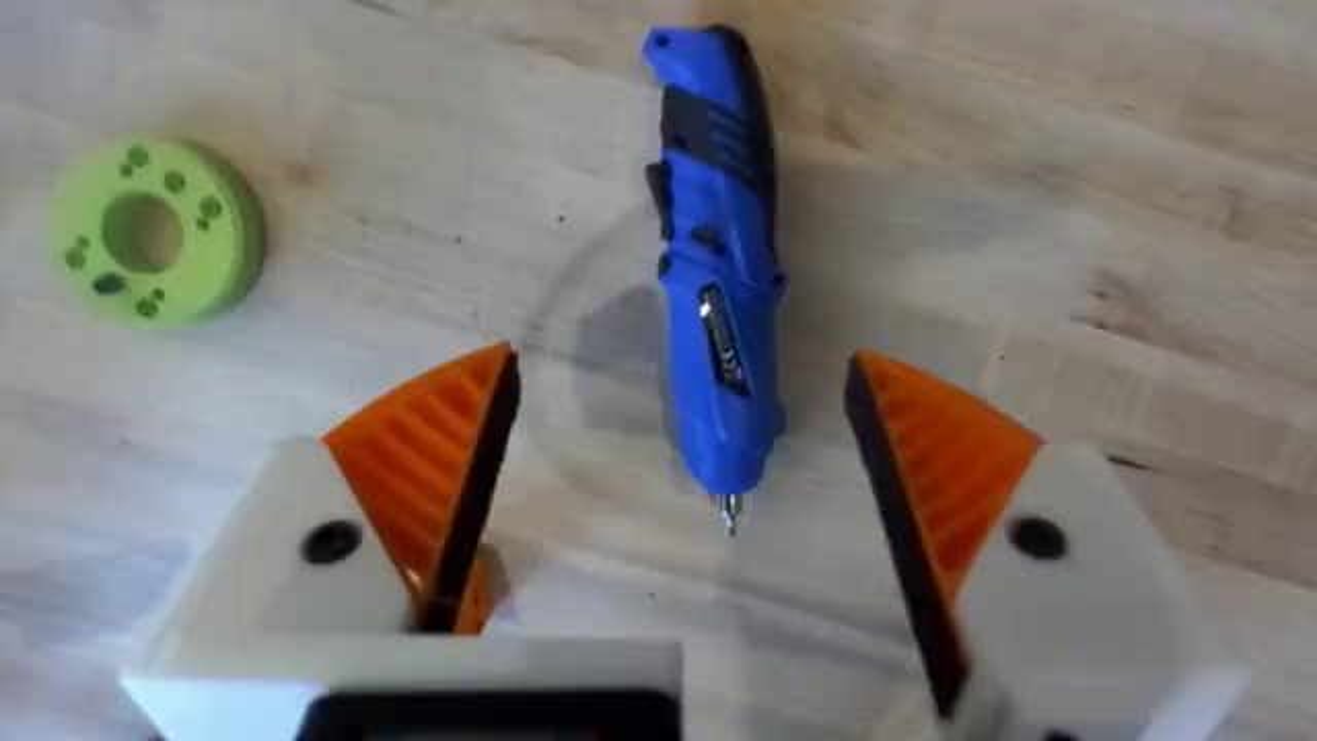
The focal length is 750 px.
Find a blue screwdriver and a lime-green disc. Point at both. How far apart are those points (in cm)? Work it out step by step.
Blue screwdriver: pixel (710, 178), depth ≈ 31.1 cm
Lime-green disc: pixel (157, 235), depth ≈ 35.5 cm
Offset across the image ≈ 25.9 cm
Depth offset = 35.5 - 31.1 = 4.4 cm
Total distance = √(offset across the image² + depth offset²) = √(25.9² + 4.4²) = 26.3 cm
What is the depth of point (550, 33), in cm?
33.9
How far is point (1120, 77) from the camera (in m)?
0.335
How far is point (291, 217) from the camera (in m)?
0.354
